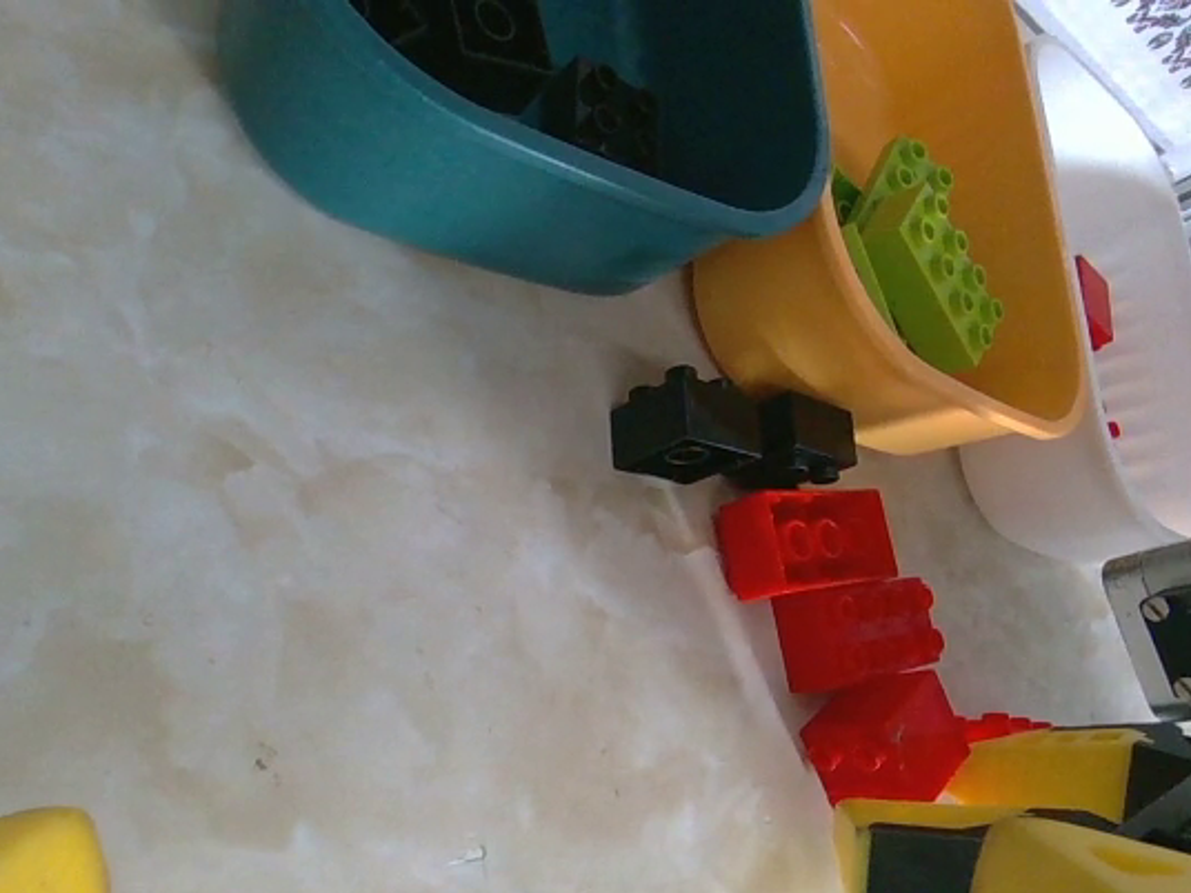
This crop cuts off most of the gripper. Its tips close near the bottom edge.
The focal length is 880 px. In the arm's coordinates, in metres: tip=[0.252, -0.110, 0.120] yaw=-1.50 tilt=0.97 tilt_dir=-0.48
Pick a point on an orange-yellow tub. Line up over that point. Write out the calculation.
Orange-yellow tub: at (918, 67)
Going straight down, the gripper lands at: (212, 844)
Offset right in the picture ≈ 0.268 m
Offset up in the picture ≈ 0.338 m
Picture right, in the arm's axes = (cos(yaw), sin(yaw)) = (cos(-1.50), sin(-1.50)) = (0.071, -0.997)
Picture up, in the arm's axes = (-sin(yaw), cos(yaw)) = (0.997, 0.071)
Move = offset right * picture right + offset up * picture up = 0.268 * (0.071, -0.997) + 0.338 * (0.997, 0.071) = (0.356, -0.243) m
New position = tip + move = (0.252, -0.110) + (0.356, -0.243) = (0.608, -0.353) m
Length of the move = sqrt(0.356^2 + (-0.243)^2) = 0.431 m
Lined up to begin with (within 0.02 m)? 0.431 >= 0.02, so no
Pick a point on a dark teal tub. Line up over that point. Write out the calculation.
Dark teal tub: at (381, 145)
Going straight down, the gripper lands at: (212, 844)
Offset right in the picture ≈ 0.003 m
Offset up in the picture ≈ 0.142 m
Picture right, in the arm's axes = (cos(yaw), sin(yaw)) = (cos(-1.50), sin(-1.50)) = (0.071, -0.997)
Picture up, in the arm's axes = (-sin(yaw), cos(yaw)) = (0.997, 0.071)
Move = offset right * picture right + offset up * picture up = 0.003 * (0.071, -0.997) + 0.142 * (0.997, 0.071) = (0.142, 0.007) m
New position = tip + move = (0.252, -0.110) + (0.142, 0.007) = (0.394, -0.103) m
Length of the move = sqrt(0.142^2 + 0.007^2) = 0.142 m
Lined up to begin with (within 0.02 m)? 0.142 >= 0.02, so no
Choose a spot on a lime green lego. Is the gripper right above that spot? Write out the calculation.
Lime green lego: at (943, 309)
Going straight down, the gripper lands at: (212, 844)
Offset right in the picture ≈ 0.221 m
Offset up in the picture ≈ 0.183 m
Picture right, in the arm's axes = (cos(yaw), sin(yaw)) = (cos(-1.50), sin(-1.50)) = (0.071, -0.997)
Picture up, in the arm's axes = (-sin(yaw), cos(yaw)) = (0.997, 0.071)
Move = offset right * picture right + offset up * picture up = 0.221 * (0.071, -0.997) + 0.183 * (0.997, 0.071) = (0.198, -0.207) m
New position = tip + move = (0.252, -0.110) + (0.198, -0.207) = (0.450, -0.317) m
Length of the move = sqrt(0.198^2 + (-0.207)^2) = 0.286 m
Lined up (within 0.02 m)? 0.286 >= 0.02, so no
